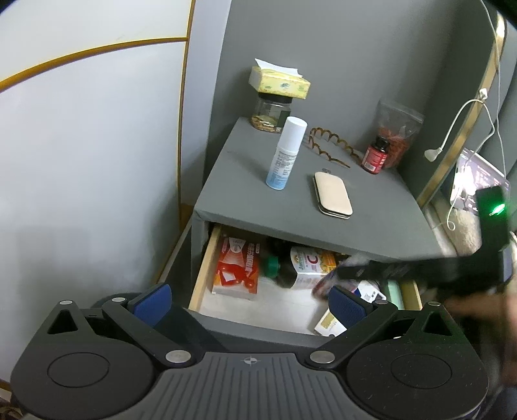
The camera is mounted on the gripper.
Seen in the photo, is the red box seen at 237,270 positioned left or right of the beige case seen at 333,197?
A: right
B: left

B: left

I need the red pill bottle seen at 376,154 at the green cap seen at 271,266. Do I move it left or right in the picture?
A: left
B: right

A: left

Along the camera's axes, how far is it from the tissue pack seen at 281,83 to the green cap seen at 271,266 in each of left/right, up/down and forward/back?
A: 33 mm to the left, 398 mm up, 39 mm back
B: 33 mm to the right, 398 mm down, 39 mm back
C: 33 mm to the left, 398 mm down, 39 mm back
D: 33 mm to the right, 398 mm up, 39 mm back

C: 33 mm to the left, 398 mm down, 39 mm back

Does the white spray bottle seen at 286,153 have a width below 18 mm?
A: No
B: Yes

A: No

Is the red pill bottle seen at 376,154 down or up from the red box seen at 237,270 as it appears in the image?
A: down
B: up

B: up

Judging by the photo, is the red pill bottle seen at 376,154 more to the left or more to the right than the white spray bottle seen at 286,153?
A: left
B: right

B: right

